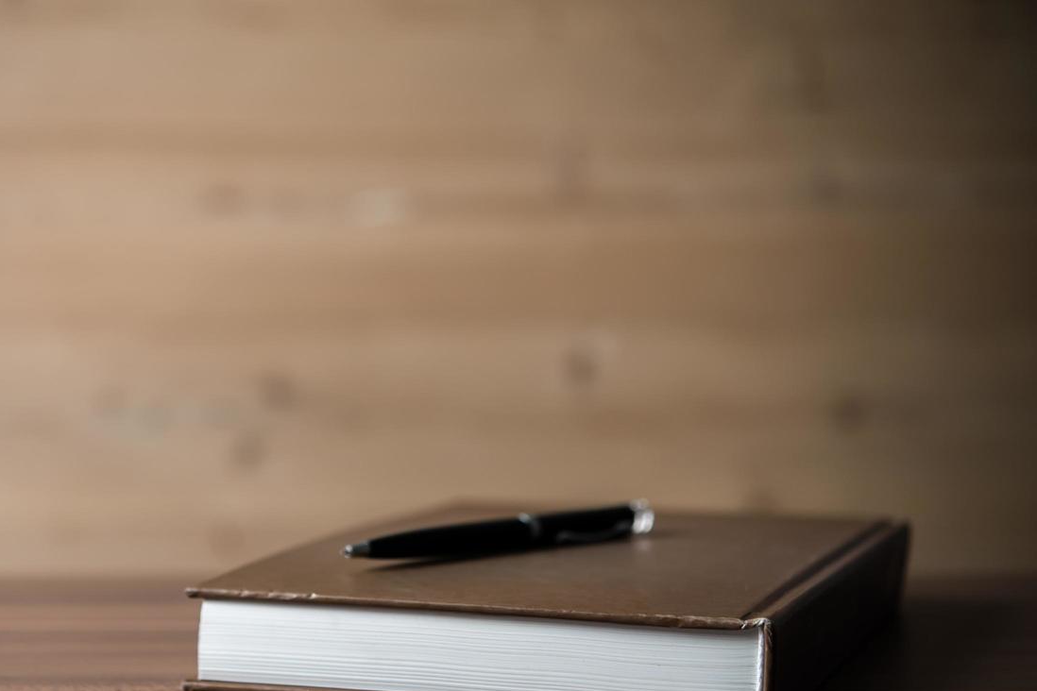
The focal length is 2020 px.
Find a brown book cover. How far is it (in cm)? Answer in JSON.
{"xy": [616, 585], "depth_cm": 53.3}
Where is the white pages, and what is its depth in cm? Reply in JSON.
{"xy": [486, 658], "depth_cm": 51.4}
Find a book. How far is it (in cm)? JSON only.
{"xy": [560, 619], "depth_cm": 50.4}
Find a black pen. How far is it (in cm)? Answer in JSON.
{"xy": [510, 532], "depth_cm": 59.9}
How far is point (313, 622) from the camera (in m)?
0.526
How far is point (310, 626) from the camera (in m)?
0.527
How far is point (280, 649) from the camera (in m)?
0.531
